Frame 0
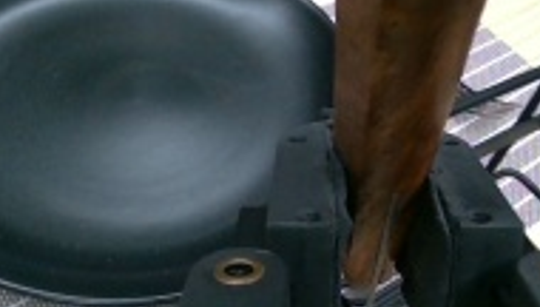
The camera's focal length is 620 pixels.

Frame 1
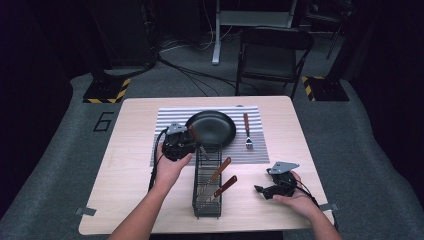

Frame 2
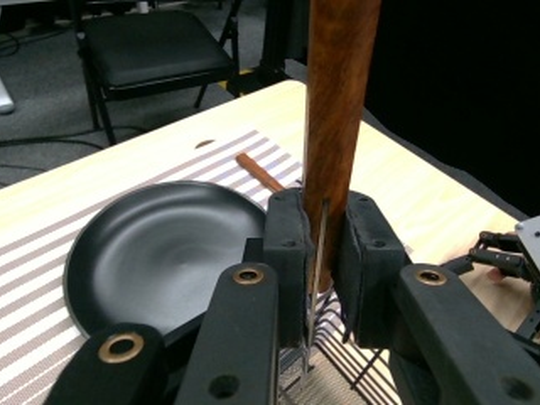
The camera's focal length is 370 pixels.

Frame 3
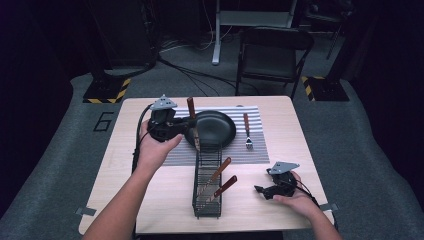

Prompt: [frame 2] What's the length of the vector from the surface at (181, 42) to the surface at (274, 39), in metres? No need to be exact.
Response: ~0.60 metres

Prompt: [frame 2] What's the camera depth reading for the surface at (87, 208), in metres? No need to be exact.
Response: ~0.43 metres

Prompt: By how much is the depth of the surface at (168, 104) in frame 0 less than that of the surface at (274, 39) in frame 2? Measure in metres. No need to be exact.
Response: 1.33 metres

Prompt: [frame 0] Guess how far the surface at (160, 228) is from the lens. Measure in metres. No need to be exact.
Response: ~0.25 metres

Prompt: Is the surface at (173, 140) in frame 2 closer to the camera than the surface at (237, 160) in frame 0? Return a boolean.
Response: false

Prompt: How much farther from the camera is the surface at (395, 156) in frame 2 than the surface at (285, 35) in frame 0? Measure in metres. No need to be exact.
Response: 0.24 metres

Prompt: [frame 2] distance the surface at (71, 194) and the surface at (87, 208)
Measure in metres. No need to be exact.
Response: ~0.03 metres

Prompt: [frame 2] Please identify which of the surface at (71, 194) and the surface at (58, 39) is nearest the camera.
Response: the surface at (71, 194)

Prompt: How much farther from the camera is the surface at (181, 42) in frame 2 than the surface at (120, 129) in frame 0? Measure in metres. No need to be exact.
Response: 0.87 metres

